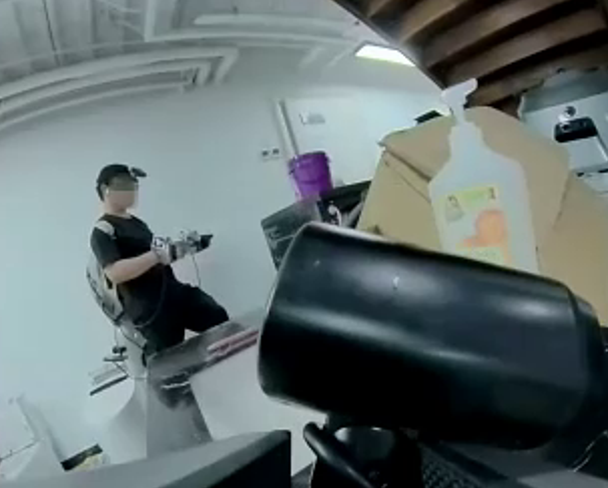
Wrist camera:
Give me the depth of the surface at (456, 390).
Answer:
about 69mm
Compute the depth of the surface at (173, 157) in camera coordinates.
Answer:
about 2514mm
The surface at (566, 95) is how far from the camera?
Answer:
about 883mm
